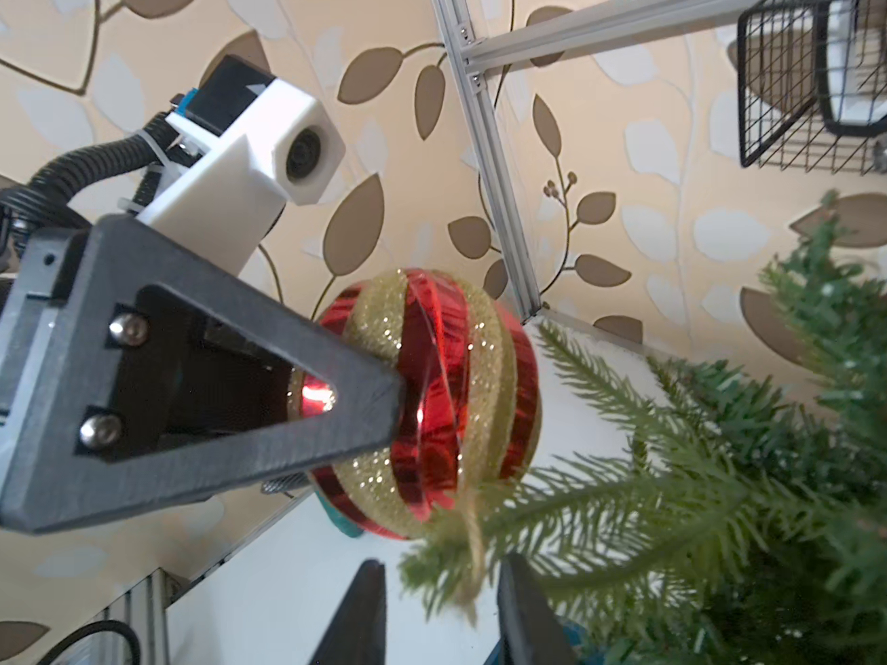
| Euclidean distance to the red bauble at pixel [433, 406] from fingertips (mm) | 36 |
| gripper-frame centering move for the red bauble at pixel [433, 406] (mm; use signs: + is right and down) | -1, -22 |
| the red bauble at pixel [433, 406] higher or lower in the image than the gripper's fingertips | higher |
